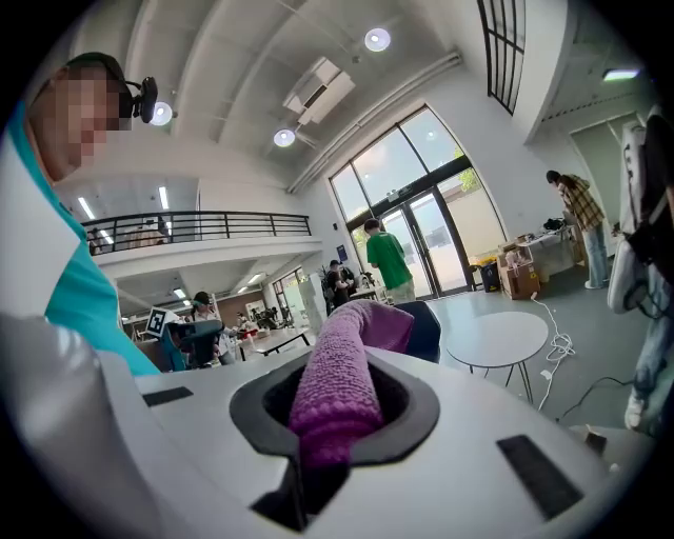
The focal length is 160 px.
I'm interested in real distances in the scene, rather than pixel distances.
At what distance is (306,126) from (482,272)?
5711mm

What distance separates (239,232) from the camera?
3439 mm

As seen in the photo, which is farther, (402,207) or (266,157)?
(266,157)

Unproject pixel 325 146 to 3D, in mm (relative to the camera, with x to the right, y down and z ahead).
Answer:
(-401, -3358, 3768)

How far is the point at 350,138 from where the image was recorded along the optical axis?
3.70m

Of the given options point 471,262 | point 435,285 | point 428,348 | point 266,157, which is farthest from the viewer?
point 266,157

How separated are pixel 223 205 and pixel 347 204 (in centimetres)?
345.1

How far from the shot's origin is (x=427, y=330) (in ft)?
3.28

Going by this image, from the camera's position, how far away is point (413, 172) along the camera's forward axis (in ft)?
10.72

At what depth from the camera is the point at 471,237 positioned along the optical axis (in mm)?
2744

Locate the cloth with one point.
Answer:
(341, 381)

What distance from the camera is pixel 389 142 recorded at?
3452 millimetres

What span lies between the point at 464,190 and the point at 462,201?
25.9 centimetres

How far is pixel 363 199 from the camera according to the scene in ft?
14.05

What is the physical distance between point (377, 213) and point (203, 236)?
168.46 inches

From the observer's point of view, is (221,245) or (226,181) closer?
(221,245)

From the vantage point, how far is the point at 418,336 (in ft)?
3.43

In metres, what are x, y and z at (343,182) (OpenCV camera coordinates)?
(0.108, -2.665, 4.612)
